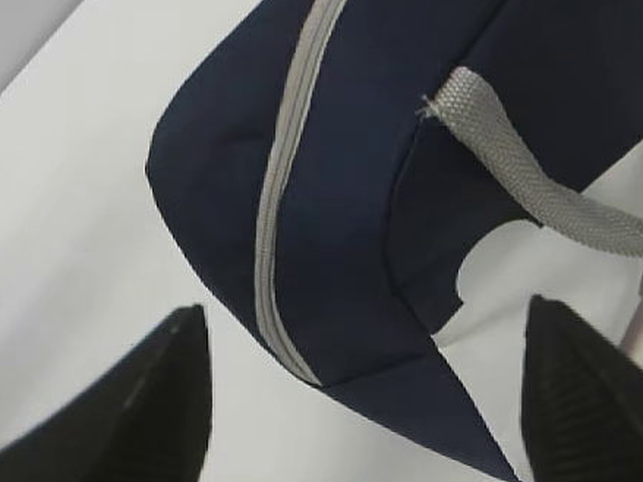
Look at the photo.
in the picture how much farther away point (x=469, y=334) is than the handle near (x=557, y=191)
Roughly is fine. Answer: 8 cm behind.
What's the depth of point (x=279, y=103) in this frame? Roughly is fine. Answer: I'd say 24 cm.
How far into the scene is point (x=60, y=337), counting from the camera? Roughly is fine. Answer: Roughly 58 cm.
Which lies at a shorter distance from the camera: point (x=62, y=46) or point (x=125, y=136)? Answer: Pretty sure it's point (x=125, y=136).
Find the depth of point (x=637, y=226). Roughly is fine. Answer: It's 25 cm away.
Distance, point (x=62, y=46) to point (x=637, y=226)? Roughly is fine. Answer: Just about 73 cm.
